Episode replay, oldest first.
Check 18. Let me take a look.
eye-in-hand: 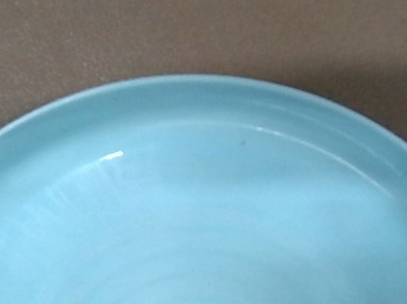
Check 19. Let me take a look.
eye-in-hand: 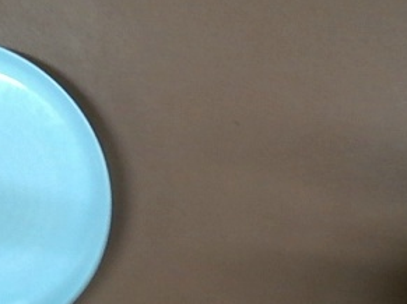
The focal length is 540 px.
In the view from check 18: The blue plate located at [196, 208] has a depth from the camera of 149 millimetres.
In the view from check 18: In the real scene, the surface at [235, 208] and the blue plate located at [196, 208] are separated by 11 millimetres, point to point.
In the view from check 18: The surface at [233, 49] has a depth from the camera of 152 millimetres.
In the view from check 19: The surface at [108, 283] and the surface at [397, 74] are 223 millimetres apart.
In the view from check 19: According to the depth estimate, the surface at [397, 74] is 328 millimetres from the camera.
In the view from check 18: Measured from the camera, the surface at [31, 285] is 154 millimetres away.
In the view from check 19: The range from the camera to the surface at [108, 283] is 345 millimetres.
